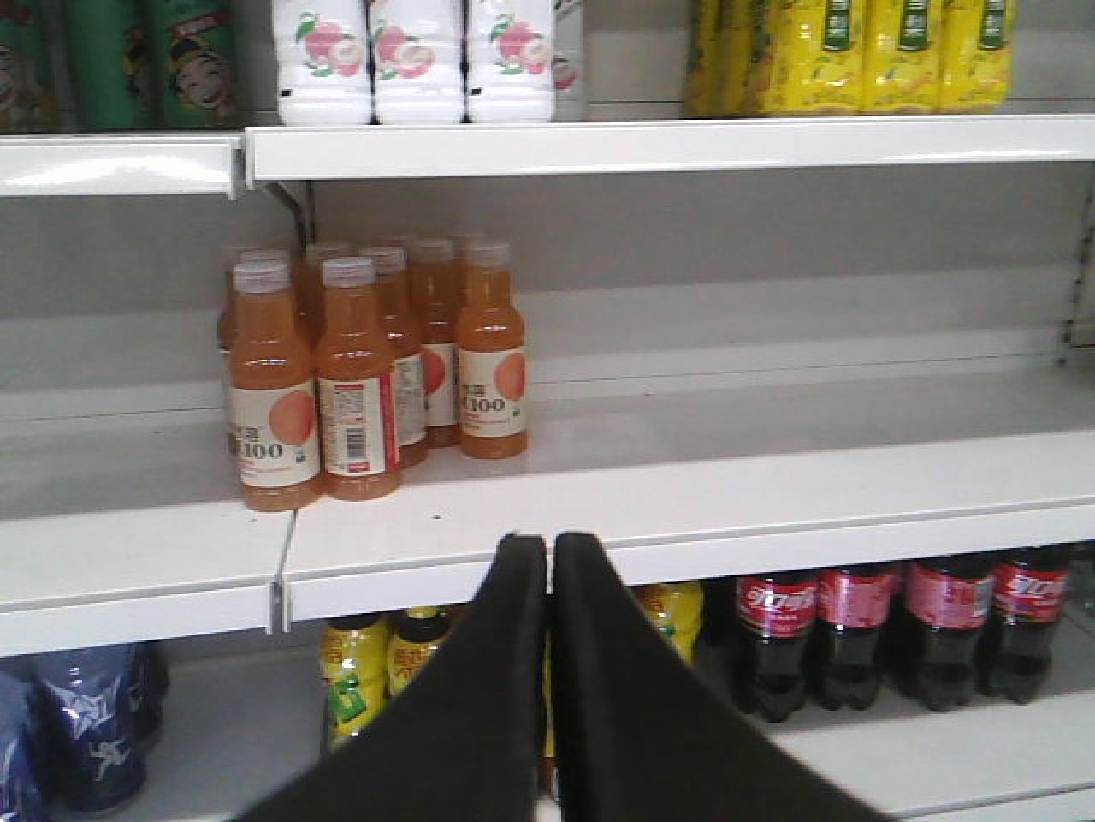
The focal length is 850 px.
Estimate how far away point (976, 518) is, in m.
0.669
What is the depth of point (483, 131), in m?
0.508
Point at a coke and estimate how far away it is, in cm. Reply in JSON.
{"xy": [1032, 574], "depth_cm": 83.9}
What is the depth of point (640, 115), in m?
0.859
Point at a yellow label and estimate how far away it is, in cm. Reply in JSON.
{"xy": [979, 26], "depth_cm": 63.6}
